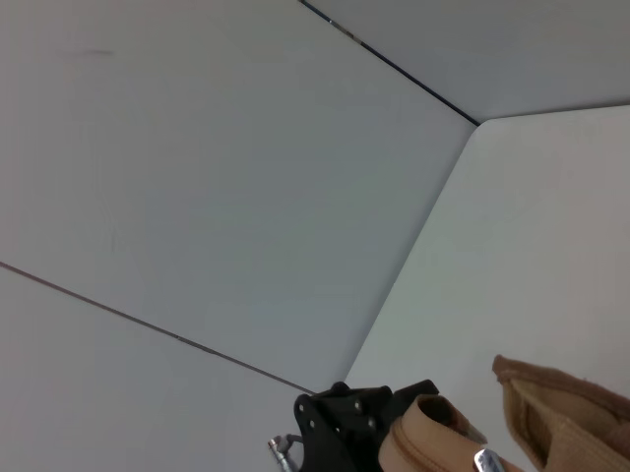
What's the range from the camera to pixel (383, 62) in centimeters?
72

Give me the depth of pixel (274, 335). (Unit: centimeters)
72

How far away does pixel (448, 49) sit from the point where this was shot in centimeters?
62

Judging by depth only, is pixel (569, 167) nearer to the viewer than pixel (232, 77)?
yes

the depth at pixel (535, 61) in centimeters?
56

the depth at pixel (46, 292) in centimeters?
63

